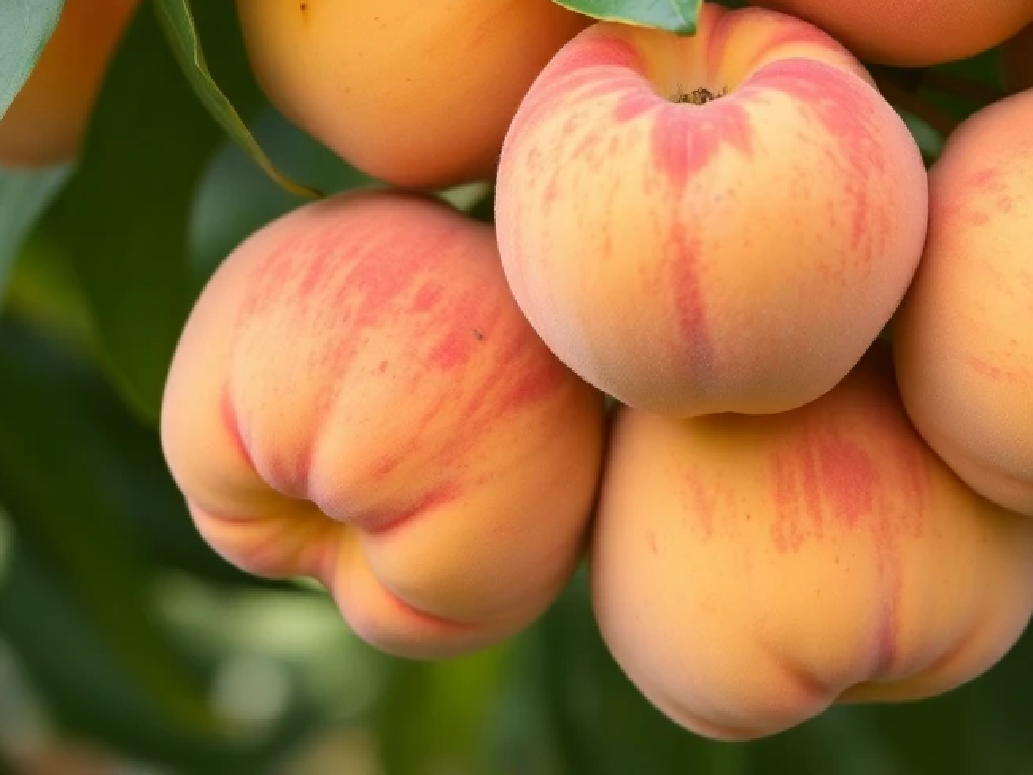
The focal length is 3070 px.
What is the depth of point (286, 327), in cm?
45.0
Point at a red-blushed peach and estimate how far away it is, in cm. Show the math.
Pixel: (385, 423)
Edges: (248, 240), (530, 620)
Size in the image = sqrt((530 - 248)**2 + (620 - 240)**2) = 473 px
True size ~ 7.0 cm
Depth = focal length * true size / size in the image = 3070 * 7.0 / 473 = 45.4 cm
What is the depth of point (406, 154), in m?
0.462
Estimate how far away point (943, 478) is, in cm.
45.1
